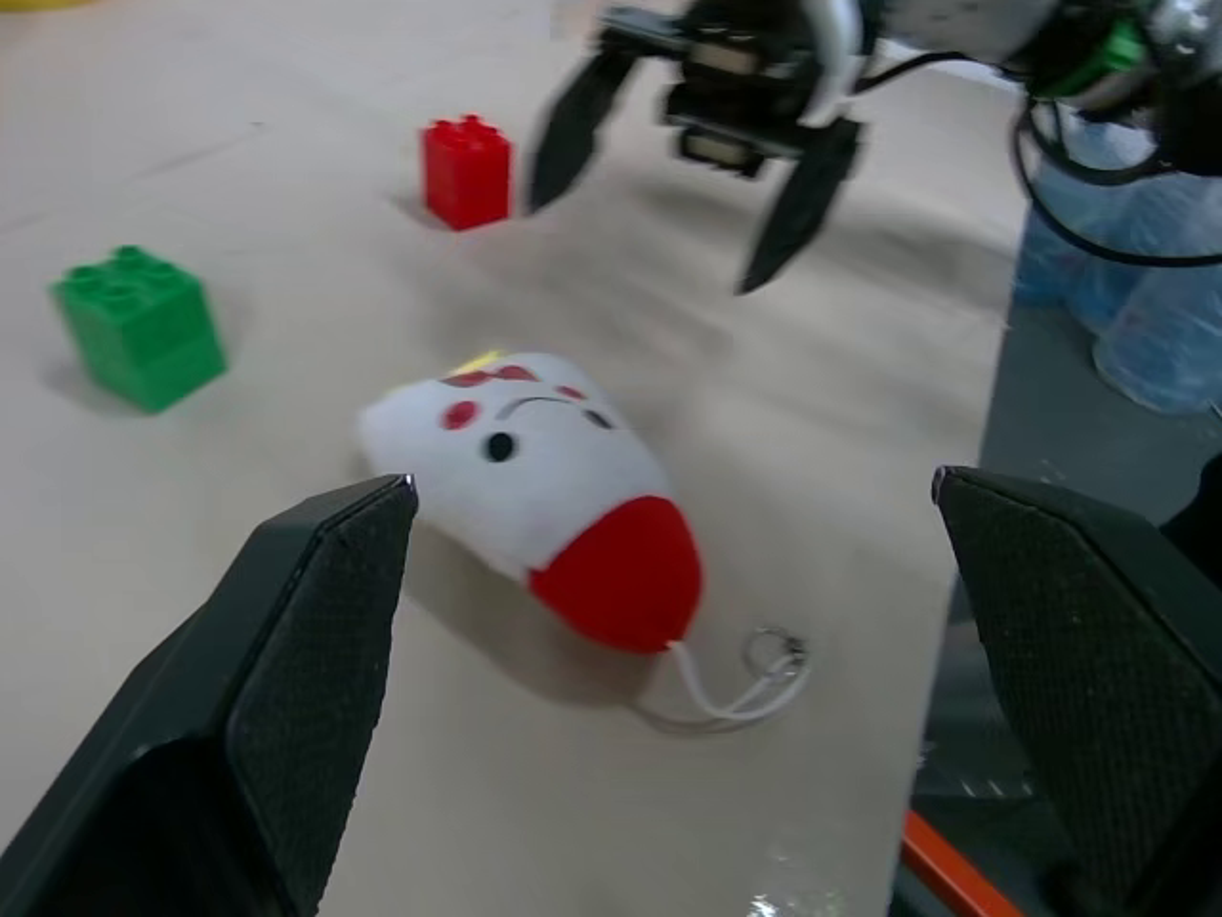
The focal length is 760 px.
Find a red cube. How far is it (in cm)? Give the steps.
Pixel: (468, 170)
Edges: (464, 115), (470, 228)
Size in the image = √((470 − 464)² + (228 − 115)²) = 113 px
Real size ≈ 5.0 cm
Depth = focal length × real size / size in the image = 760 × 5.0 / 113 = 33.6 cm
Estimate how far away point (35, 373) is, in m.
0.259
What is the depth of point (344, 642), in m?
0.077
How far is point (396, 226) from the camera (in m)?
0.353
